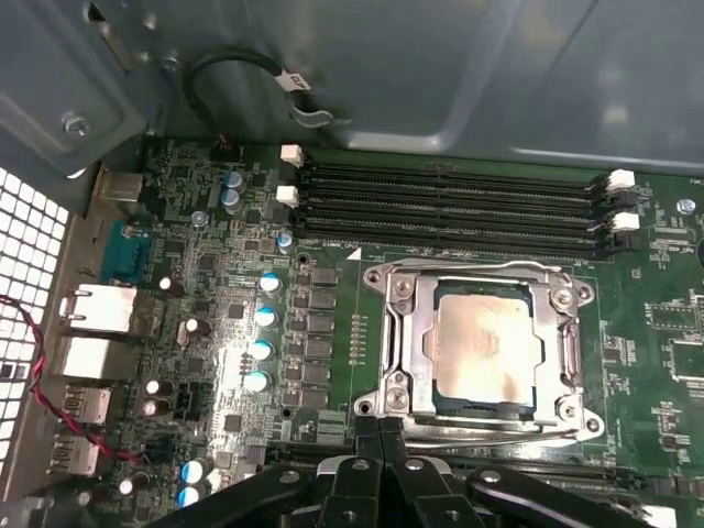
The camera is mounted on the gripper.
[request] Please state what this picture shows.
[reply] The picture shows the inside of a computer case, with a green circuit board and a black gripper at the bottom edge of the view.
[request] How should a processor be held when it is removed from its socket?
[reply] Gently, by its edges only.
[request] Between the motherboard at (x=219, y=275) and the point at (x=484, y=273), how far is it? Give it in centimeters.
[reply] Looks like 11.8 cm.
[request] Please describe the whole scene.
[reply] A green motherboard is mounted inside a grey metal case, with a processor held in a metal socket frame and black memory slots beside it. Metal port housings and capacitors are on the left, along with a twisted red and black wire. A black gripper reaches in from the bottom of the view.
